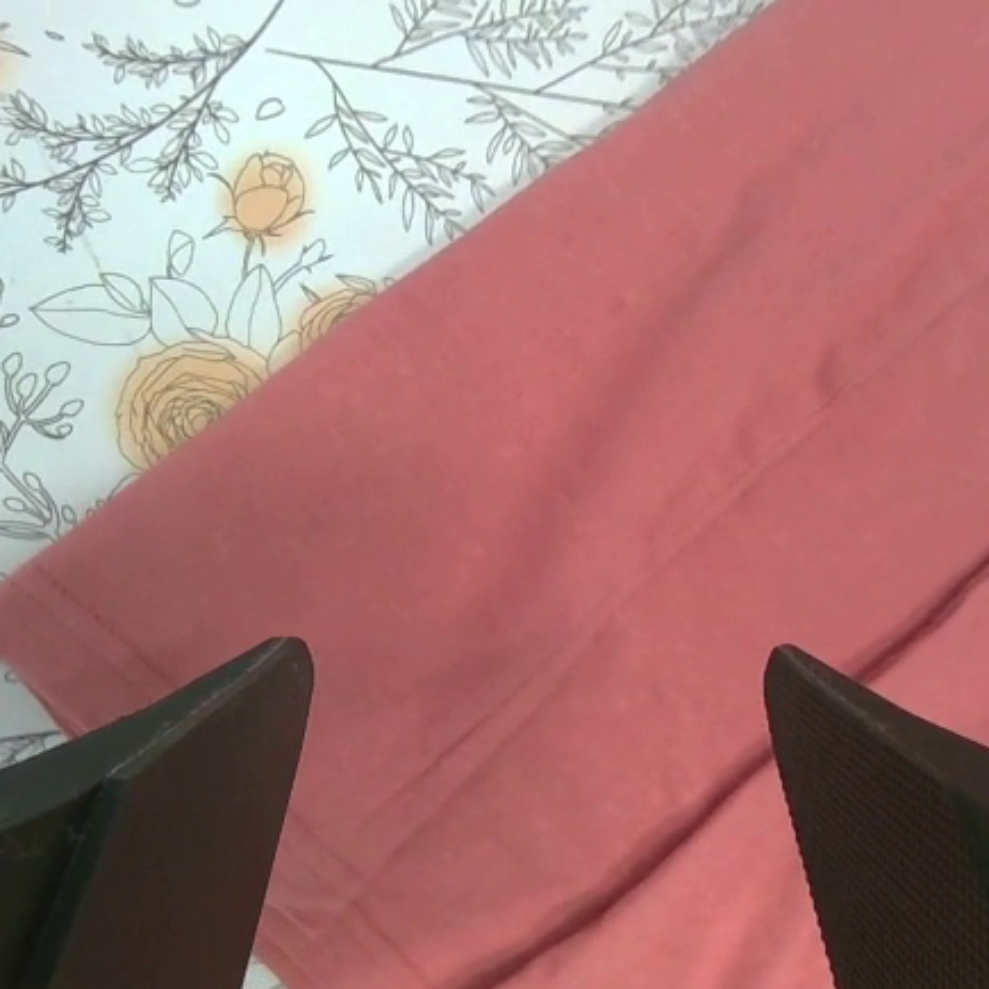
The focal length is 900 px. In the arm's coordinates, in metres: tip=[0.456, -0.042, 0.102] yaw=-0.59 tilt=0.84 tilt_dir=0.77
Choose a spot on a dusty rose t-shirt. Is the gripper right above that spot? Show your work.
Dusty rose t-shirt: at (878, 362)
Going straight down, the gripper lands at: (466, 605)
Gap right in the image ≈ 0.112 m
Gap up in the image ≈ 0.064 m
Image right, in the arm's axes = (cos(yaw), sin(yaw)) = (cos(-0.59), sin(-0.59)) = (0.831, -0.556)
Image up, in the arm's axes = (-sin(yaw), cos(yaw)) = (0.556, 0.831)
Move = gap right × image right + gap up × image up = 0.112 × (0.831, -0.556) + 0.064 × (0.556, 0.831) = (0.129, -0.009) m
Goal = tip + move = (0.456, -0.042) + (0.129, -0.009) = (0.585, -0.051) m
Distance to move = √(0.129² + (-0.009)²) = 0.129 m
Lined up (within 0.02 m)? 0.129 ≥ 0.02, so no
